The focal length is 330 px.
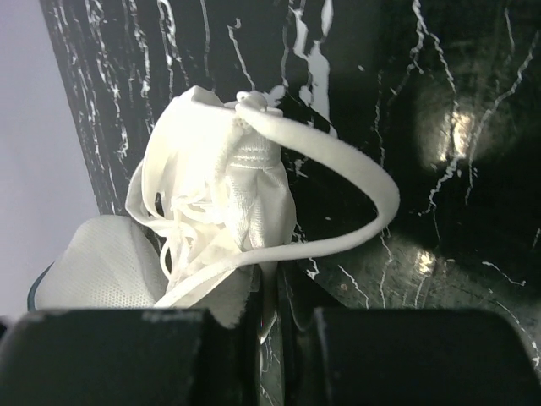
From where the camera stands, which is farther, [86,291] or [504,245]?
[86,291]

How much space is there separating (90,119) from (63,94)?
135mm

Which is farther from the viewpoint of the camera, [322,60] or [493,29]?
[322,60]

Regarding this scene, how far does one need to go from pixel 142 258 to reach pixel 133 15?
223mm

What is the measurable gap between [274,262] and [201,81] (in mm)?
149

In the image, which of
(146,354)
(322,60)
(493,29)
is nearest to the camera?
(146,354)

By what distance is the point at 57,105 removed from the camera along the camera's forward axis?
540 millimetres

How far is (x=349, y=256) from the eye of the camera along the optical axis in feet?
0.534

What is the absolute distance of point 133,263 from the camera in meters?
0.341

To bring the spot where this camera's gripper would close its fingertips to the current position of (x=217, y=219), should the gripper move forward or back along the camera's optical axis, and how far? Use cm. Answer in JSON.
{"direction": "back", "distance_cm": 1.9}

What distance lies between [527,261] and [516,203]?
1.9 cm

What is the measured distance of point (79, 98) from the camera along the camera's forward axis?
0.467m

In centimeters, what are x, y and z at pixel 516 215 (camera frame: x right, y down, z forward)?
(7.6, 0.3, 10.2)

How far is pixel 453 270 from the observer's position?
124 mm

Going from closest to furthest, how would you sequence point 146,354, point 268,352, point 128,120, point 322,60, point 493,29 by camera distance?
point 146,354 → point 493,29 → point 322,60 → point 268,352 → point 128,120

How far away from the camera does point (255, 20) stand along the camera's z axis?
0.160 meters

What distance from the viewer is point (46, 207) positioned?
1.925 feet

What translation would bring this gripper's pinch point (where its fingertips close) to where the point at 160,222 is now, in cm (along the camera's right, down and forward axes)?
(-5.4, -1.1, 1.4)

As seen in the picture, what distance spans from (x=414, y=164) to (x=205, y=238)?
9.1 cm

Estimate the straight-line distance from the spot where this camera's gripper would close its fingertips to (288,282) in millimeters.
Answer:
55

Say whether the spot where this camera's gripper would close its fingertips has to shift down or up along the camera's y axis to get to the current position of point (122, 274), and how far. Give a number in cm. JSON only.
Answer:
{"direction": "down", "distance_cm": 5.1}

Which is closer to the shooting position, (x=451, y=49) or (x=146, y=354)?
(x=146, y=354)

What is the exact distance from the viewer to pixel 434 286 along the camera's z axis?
132mm

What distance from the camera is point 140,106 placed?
30.4 cm

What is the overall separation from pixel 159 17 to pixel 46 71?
1.338ft

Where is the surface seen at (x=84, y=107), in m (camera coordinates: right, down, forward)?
(-0.265, -0.138, 0.460)

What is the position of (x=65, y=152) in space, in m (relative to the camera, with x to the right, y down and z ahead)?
(-0.364, -0.094, 0.573)
